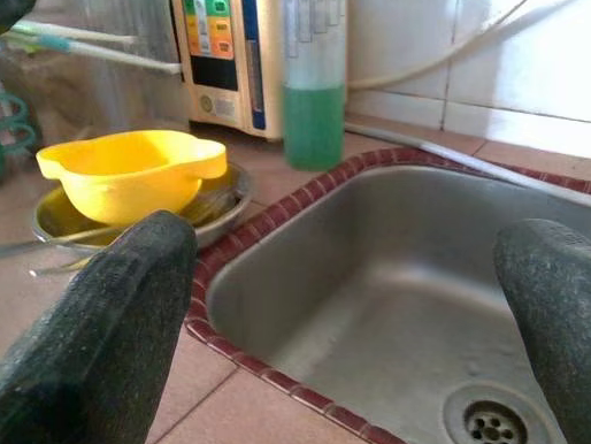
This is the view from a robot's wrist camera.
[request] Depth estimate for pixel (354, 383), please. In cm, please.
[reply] 41.7
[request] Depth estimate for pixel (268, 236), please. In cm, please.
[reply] 36.7
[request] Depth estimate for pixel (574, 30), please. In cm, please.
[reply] 41.6
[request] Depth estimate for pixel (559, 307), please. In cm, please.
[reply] 7.6
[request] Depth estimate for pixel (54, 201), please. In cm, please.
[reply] 34.6
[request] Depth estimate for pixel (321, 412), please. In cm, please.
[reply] 21.1
